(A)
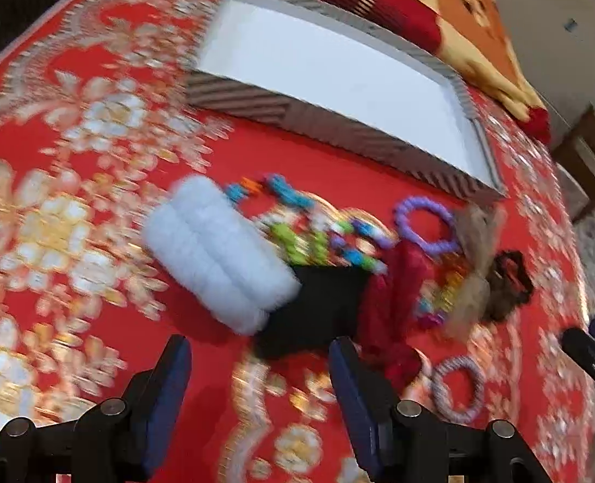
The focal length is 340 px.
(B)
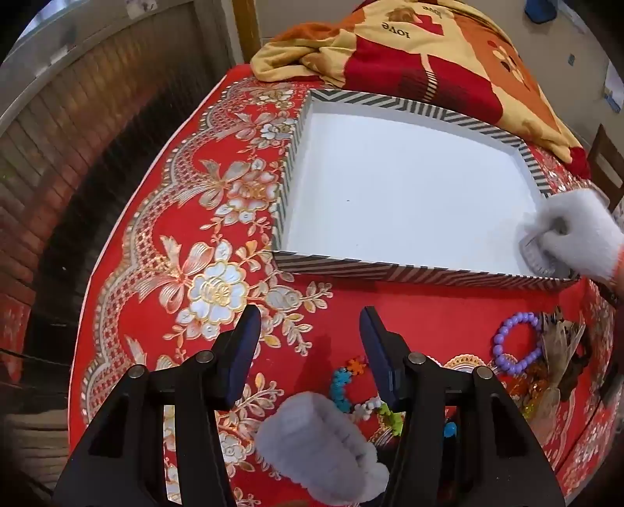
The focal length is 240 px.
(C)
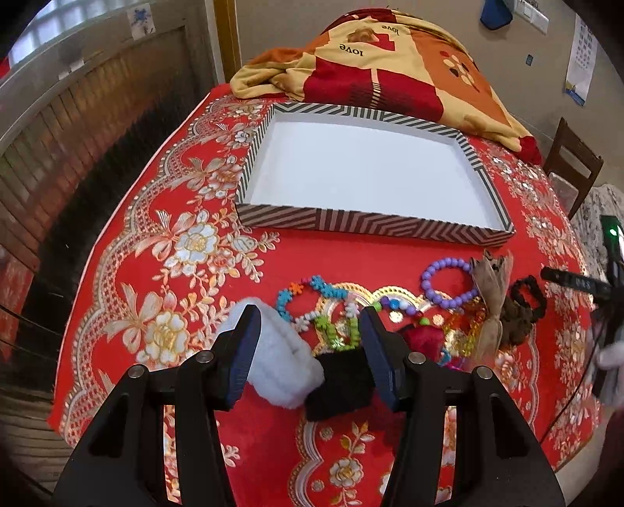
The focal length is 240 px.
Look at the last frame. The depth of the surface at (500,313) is 6.9 in.
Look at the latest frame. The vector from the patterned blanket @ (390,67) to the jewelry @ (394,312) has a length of 19.3 in.
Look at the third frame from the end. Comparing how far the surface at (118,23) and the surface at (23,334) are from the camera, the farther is the surface at (118,23).
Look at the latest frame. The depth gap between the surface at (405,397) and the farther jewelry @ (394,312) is 5.5 in.
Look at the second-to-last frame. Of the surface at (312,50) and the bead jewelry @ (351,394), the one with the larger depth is the surface at (312,50).
